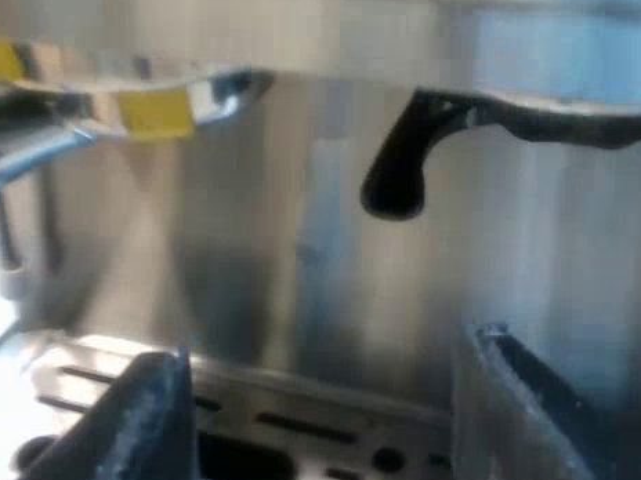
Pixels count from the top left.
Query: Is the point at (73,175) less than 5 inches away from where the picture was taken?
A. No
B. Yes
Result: A
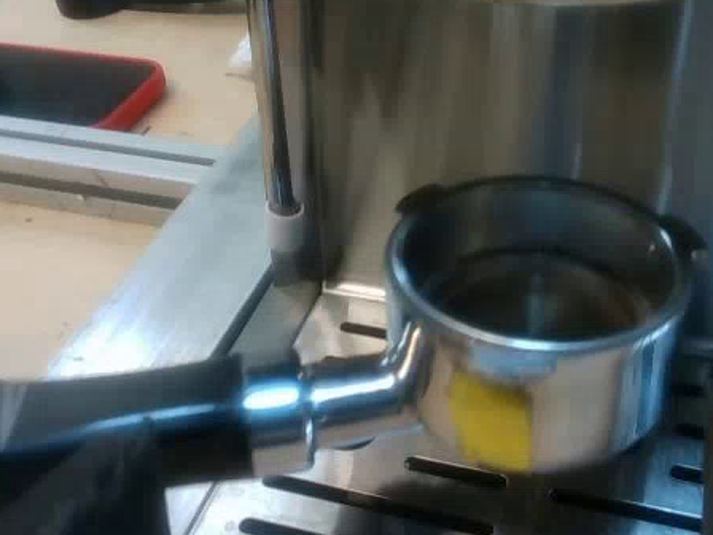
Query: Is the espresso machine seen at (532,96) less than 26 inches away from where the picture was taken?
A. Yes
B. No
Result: A
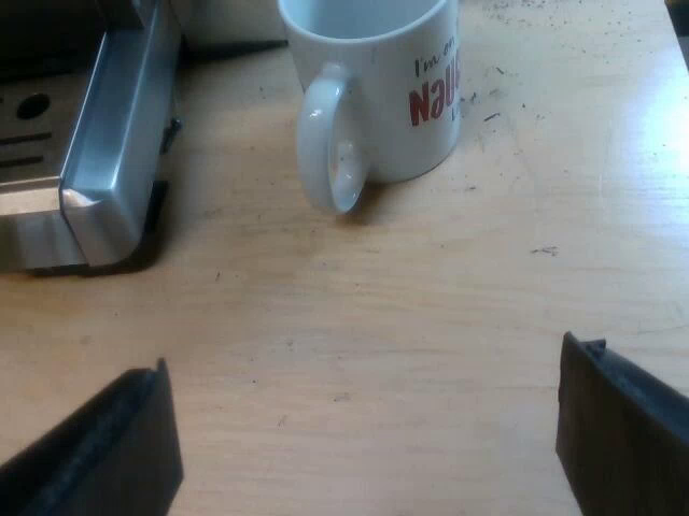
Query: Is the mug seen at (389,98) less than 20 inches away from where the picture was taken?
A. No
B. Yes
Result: B
